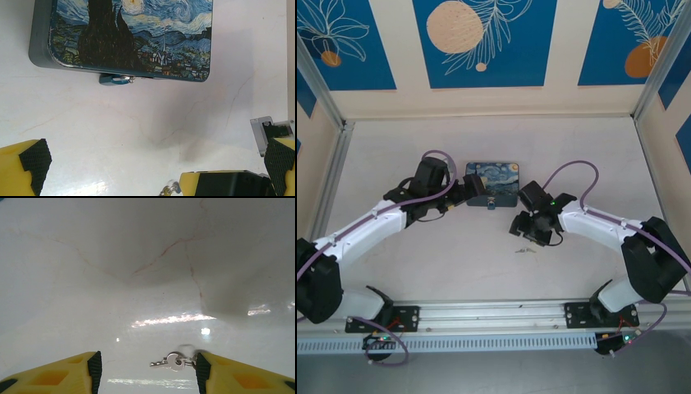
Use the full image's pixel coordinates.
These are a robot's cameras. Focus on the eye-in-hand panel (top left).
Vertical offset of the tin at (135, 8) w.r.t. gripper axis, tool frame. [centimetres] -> 4 cm up
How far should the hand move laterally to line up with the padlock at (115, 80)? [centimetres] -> 4 cm left
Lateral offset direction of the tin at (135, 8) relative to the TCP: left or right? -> left
